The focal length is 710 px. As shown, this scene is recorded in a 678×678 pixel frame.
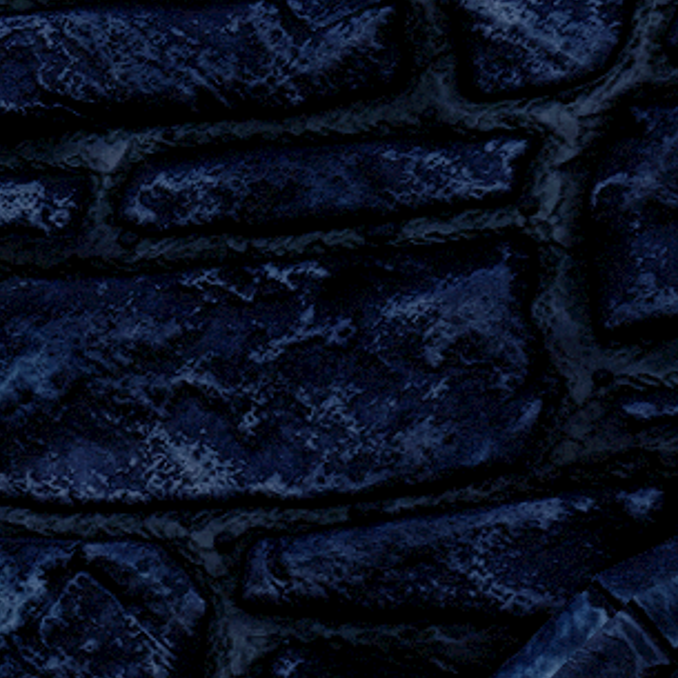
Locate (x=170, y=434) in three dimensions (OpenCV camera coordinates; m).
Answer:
(-0.30, 0.17, 1.23)

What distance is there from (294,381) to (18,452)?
511mm

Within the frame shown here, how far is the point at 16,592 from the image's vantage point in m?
1.16

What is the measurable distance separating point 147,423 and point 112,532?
0.66ft

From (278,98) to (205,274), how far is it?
1.18ft

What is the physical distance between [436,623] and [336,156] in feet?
2.79

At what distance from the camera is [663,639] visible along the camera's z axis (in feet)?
3.36

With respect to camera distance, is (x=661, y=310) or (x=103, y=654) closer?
(x=103, y=654)

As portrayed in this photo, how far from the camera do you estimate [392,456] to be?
1214 mm

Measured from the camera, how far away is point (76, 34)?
1.47m

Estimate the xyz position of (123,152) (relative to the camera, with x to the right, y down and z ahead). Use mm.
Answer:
(-409, -337, 1396)

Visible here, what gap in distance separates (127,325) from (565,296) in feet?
2.55

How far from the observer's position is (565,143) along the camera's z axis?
54.1 inches

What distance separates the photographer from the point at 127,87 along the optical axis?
144 cm

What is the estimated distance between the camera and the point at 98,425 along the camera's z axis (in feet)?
4.08

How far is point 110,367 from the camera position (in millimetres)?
1273

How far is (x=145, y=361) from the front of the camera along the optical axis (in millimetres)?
1276

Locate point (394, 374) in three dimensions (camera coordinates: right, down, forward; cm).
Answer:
(9, 7, 126)

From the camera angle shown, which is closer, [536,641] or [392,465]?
[536,641]

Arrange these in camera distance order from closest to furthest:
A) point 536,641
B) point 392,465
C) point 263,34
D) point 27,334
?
point 536,641 < point 392,465 < point 27,334 < point 263,34

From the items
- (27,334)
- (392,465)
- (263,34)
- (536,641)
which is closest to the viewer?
(536,641)

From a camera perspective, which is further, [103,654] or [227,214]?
[227,214]

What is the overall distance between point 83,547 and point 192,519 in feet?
0.65
